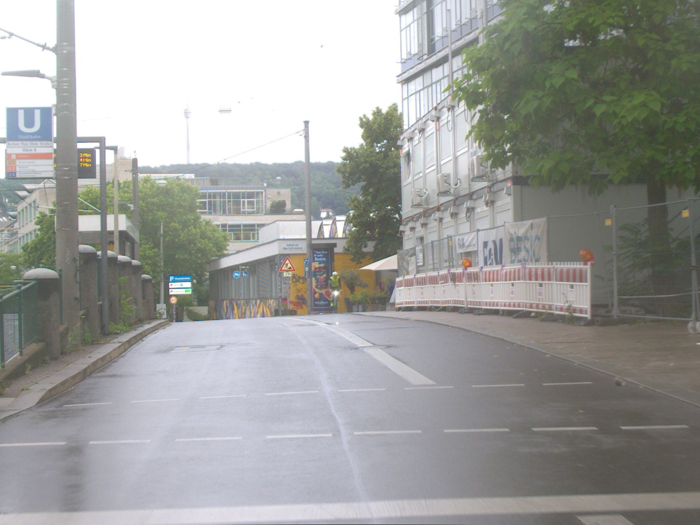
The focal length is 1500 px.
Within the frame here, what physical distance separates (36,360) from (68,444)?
718 centimetres

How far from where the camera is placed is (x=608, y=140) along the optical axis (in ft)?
90.0

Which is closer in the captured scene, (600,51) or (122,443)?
(122,443)

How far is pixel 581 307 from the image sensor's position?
27.5 metres

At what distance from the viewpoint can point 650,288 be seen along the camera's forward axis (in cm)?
2795

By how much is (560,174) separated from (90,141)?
29.3ft

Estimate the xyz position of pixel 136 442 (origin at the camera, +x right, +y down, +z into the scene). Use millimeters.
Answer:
(-1667, 1399, 11675)

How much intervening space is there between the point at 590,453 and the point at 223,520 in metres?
3.41

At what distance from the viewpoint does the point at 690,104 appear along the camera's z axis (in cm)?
2718

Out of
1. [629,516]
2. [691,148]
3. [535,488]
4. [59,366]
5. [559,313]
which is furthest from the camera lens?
[559,313]

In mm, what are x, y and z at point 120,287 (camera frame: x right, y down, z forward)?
(-4307, 469, 28105)

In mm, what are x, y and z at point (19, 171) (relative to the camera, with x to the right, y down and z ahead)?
(-5135, -1408, 23279)

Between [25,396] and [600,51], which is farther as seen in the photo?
[600,51]

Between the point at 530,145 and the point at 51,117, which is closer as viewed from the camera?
the point at 51,117

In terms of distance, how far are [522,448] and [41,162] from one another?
1405 cm

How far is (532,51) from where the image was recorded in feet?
87.0

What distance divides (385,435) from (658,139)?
626 inches

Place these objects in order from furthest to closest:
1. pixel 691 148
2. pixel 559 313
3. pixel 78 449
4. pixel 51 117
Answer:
pixel 559 313 > pixel 691 148 > pixel 51 117 > pixel 78 449

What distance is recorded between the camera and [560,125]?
28.2m

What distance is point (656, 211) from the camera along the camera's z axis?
3290cm

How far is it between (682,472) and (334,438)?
302 cm

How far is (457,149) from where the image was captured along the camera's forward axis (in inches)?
1627

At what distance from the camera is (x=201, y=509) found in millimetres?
8743
